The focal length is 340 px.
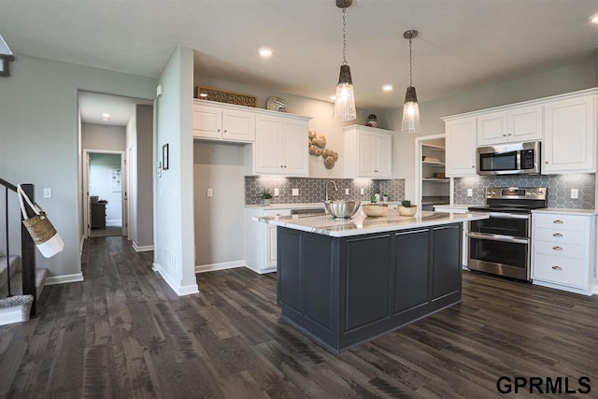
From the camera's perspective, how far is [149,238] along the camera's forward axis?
6371mm

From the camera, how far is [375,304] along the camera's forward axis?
2.57 meters

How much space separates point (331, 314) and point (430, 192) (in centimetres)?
502

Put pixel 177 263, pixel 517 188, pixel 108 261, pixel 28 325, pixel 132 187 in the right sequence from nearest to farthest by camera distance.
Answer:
pixel 28 325, pixel 177 263, pixel 517 188, pixel 108 261, pixel 132 187

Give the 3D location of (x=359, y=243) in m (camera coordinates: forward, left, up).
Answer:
(2.43, -0.44, -0.32)

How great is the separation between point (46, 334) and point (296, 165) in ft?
11.5

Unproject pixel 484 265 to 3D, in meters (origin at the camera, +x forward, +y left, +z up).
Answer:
(4.42, -2.44, -0.87)

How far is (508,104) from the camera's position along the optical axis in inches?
184

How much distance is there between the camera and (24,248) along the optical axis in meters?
2.97

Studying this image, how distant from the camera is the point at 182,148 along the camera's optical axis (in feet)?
12.0

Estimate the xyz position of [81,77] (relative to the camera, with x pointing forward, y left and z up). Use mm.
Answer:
(4160, 2692, 1517)

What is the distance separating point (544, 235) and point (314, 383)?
3.42 m

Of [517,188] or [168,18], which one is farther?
[517,188]

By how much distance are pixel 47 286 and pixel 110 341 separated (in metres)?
2.09

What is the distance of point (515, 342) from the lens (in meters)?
2.52

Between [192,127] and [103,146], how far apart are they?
17.4 ft

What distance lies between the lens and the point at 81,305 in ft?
11.0

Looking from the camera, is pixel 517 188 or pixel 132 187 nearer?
pixel 517 188

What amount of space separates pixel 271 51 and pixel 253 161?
4.86 ft

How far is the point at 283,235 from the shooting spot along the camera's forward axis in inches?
115

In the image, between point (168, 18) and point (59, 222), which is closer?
point (168, 18)

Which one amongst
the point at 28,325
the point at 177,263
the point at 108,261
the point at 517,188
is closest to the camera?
the point at 28,325

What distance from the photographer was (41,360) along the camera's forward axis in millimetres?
2270
